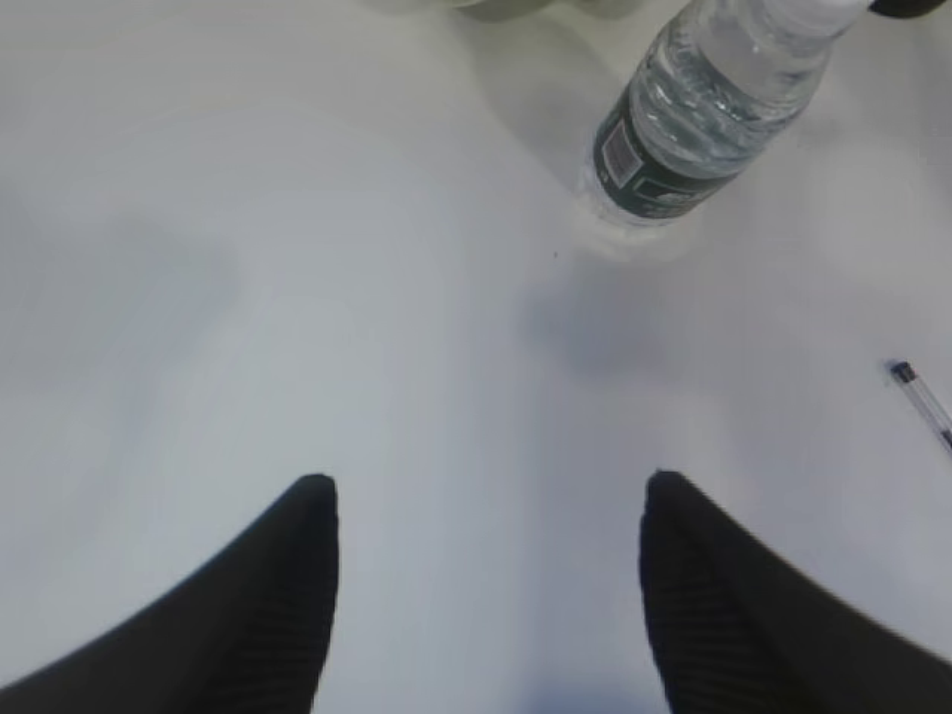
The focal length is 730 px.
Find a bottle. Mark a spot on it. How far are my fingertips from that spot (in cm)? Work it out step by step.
Where the fingertips would meet: at (490, 525), depth ≈ 12.0 cm
Bottle: at (701, 112), depth ≈ 26.2 cm
Forward = object depth - fingertip depth = 26.2 - 12.0 = 14.2 cm
Right of the fingertips ≈ 7.8 cm
Down from the fingertips ≈ -11.0 cm
Straight-line distance = √(forward² + right² + down²) = √(14.2² + 7.8² + (-11.0)²) = 19.6 cm
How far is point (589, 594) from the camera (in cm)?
33.8
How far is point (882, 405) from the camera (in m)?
0.370
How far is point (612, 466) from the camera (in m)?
0.348
